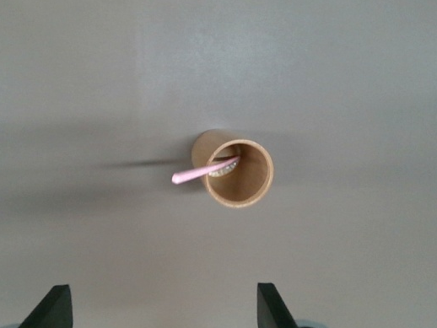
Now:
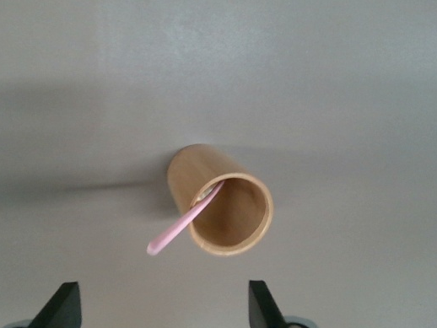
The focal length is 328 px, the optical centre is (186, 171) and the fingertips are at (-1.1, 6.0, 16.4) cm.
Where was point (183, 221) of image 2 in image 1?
[199, 169]
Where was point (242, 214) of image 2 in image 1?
[249, 178]
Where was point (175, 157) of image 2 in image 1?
[197, 139]
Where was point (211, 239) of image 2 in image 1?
[224, 196]
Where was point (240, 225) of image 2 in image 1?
[247, 185]
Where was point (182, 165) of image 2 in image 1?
[202, 142]
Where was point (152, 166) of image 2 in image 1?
[178, 147]
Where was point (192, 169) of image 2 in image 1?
[209, 142]
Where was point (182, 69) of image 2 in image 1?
[202, 67]
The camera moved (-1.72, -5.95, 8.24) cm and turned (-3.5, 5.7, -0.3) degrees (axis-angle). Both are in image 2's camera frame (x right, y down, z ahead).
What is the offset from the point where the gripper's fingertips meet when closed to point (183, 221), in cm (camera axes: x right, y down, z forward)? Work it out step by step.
In image 1: (199, 169)
Lens distortion: small
Corrected for the turn = (199, 169) rotated by (3.5, -5.7, 0.3) degrees = (166, 149)
Shift in y = 149 - 221 = -72 px
Pixels from centre = 149 - 171 = -22 px
Depth = (focal length · move down - pixels from centre · move ahead) / shift = (328 · (-5.95) - (-22) · 8.24) / (-72) = (-1951.6 - (-181.28)) / (-72) = -1770.32 / (-72) = 24.6 cm
Right of the camera = (x - centre x) · depth / focal length = (183 - 186) · 24.6 / 328 = -0.2 cm
Down from the camera = (y - centre y) · depth / focal length = (221 - 171) · 24.6 / 328 = 3.8 cm
From the fingertips = (right, down, depth) - fingertips = (-0.2, 3.8, 24.6) - (-1.1, 6.0, 16.4) = (0.9, -2.2, 8.2) cm
If I closed now, would that point be between the fingertips? no
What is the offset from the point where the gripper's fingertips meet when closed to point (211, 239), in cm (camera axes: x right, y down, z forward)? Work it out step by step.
In image 1: (224, 196)
Lens distortion: small
Corrected for the turn = (224, 196) rotated by (3.5, -5.7, 0.3) degrees = (191, 176)
Shift in y = 176 - 239 = -63 px
Pixels from centre = 176 - 171 = 5 px
Depth = (focal length · move down - pixels from centre · move ahead) / shift = (328 · (-5.95) - 5 · 8.24) / (-63) = (-1951.6 - 41.2) / (-63) = -1992.8 / (-63) = 31.6 cm
Right of the camera = (x - centre x) · depth / focal length = (211 - 186) · 31.6 / 328 = 2.4 cm
Down from the camera = (y - centre y) · depth / focal length = (239 - 171) · 31.6 / 328 = 6.6 cm
From the fingertips = (right, down, depth) - fingertips = (2.4, 6.6, 31.6) - (-1.1, 6.0, 16.4) = (3.5, 0.6, 15.2) cm
If I closed now, would that point be between the fingertips? no
